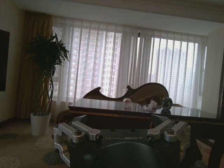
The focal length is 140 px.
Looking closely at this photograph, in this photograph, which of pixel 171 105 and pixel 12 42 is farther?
pixel 12 42

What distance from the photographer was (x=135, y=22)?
2832 mm

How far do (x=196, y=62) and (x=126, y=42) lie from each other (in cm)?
180.4

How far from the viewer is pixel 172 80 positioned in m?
3.30

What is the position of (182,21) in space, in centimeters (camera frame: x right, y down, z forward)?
(127.9, -116.3, 250.4)

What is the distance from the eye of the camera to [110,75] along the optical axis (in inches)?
124.32

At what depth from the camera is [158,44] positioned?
128.60 inches

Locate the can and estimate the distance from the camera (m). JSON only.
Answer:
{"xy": [127, 102], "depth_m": 1.024}

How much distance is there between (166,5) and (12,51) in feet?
9.55

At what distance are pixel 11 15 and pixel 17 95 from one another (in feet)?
5.04

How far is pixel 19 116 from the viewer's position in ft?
9.38

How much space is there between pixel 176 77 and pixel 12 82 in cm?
355.5

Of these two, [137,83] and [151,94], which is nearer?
[151,94]

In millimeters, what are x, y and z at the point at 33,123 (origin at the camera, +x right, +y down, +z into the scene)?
(-1289, 613, 2234)

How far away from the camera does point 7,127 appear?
250.0 cm

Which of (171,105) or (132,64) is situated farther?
(132,64)

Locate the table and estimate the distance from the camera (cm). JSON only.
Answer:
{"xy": [105, 107], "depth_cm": 101.0}

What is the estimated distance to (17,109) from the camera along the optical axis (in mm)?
2854

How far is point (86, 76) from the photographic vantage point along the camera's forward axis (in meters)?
3.11
